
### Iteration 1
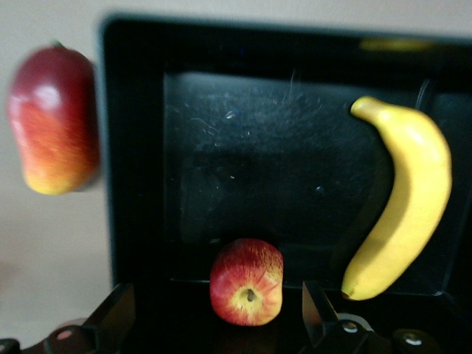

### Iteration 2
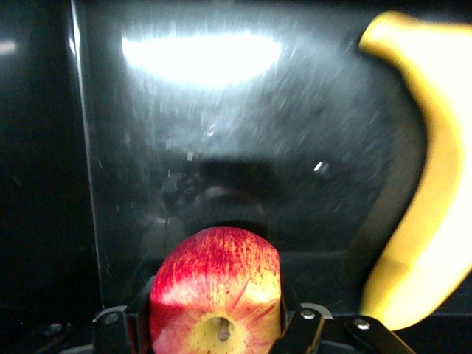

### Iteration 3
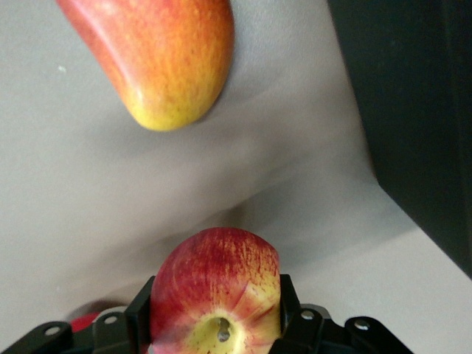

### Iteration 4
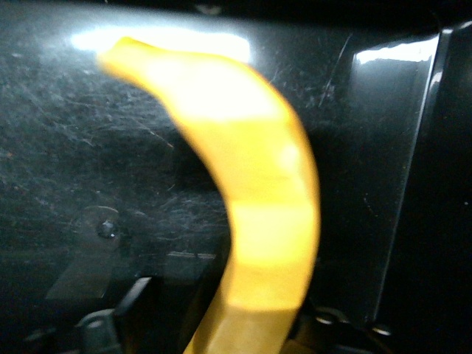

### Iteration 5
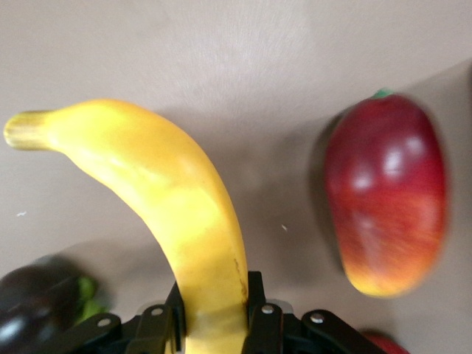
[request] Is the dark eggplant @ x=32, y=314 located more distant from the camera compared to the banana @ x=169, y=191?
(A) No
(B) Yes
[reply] B
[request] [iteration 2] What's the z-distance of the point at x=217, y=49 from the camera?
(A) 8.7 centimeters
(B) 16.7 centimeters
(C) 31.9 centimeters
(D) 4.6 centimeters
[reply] B
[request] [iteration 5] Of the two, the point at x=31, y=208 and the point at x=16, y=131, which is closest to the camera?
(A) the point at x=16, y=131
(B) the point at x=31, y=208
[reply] A
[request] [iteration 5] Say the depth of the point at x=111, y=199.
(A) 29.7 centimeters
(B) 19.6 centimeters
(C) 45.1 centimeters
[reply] B
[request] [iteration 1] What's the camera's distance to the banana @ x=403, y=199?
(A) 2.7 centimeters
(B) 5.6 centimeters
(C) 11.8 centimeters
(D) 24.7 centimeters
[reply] D
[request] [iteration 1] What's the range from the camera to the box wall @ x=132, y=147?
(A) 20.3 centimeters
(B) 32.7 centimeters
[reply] A
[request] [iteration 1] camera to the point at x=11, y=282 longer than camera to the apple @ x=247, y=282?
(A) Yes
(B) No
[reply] A
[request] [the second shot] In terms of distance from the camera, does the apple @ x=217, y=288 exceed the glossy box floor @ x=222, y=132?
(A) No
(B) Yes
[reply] A
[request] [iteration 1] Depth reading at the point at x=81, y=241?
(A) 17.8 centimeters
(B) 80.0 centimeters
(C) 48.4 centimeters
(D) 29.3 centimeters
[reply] D
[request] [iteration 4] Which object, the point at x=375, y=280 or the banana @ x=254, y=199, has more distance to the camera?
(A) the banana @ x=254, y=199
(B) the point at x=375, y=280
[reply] B
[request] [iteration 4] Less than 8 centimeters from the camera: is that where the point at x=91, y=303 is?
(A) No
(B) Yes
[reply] A
